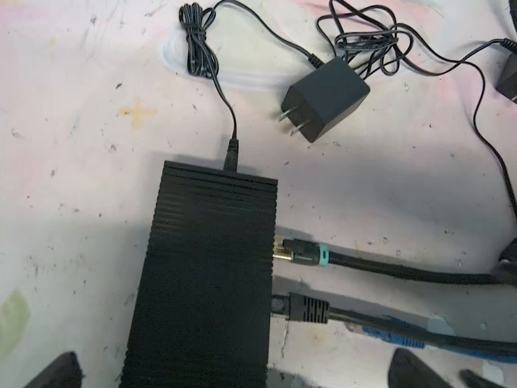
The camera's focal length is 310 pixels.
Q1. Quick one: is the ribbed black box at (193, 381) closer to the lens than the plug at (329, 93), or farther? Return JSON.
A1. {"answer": "closer"}

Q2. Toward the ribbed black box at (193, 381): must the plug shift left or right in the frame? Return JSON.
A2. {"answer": "left"}

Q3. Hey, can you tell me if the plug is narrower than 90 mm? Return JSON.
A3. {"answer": true}

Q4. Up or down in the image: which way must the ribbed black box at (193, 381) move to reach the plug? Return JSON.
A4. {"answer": "up"}

